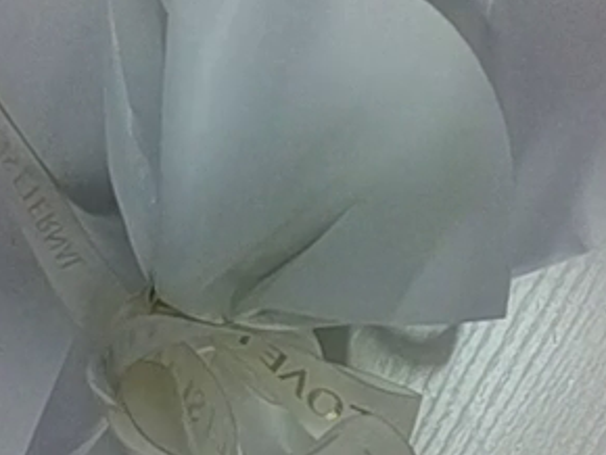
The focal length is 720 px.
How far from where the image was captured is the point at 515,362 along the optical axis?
23.2 cm

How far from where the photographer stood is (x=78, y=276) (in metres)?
0.29

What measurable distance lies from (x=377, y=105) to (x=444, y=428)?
5.75 inches

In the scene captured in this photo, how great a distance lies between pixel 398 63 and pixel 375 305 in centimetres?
6.1

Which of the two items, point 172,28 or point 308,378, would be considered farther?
point 308,378

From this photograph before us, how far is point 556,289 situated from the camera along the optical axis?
8.72 inches

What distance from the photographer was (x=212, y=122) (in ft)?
0.49

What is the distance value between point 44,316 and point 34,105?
95 mm

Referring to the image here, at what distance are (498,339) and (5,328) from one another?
0.752ft

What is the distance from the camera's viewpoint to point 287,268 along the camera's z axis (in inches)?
7.31

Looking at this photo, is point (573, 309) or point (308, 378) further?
point (573, 309)

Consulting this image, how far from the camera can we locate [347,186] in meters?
0.16

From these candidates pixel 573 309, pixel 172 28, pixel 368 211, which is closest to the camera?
pixel 172 28

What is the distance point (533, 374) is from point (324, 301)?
92 millimetres

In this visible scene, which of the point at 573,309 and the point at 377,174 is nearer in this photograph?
the point at 377,174

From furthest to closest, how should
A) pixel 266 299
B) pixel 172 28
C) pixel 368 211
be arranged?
pixel 266 299 > pixel 368 211 > pixel 172 28

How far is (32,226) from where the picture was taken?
0.978 ft

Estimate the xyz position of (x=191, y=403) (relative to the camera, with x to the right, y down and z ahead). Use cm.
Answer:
(-3.1, 4.9, 19.6)

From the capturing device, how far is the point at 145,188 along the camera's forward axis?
208 mm

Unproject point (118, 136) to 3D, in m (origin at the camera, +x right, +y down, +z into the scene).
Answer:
(-0.056, -0.027, 0.212)

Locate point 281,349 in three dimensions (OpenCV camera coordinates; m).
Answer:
(-0.006, 0.034, 0.201)

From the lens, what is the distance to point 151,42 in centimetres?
19.5

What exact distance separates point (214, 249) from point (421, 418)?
112 mm
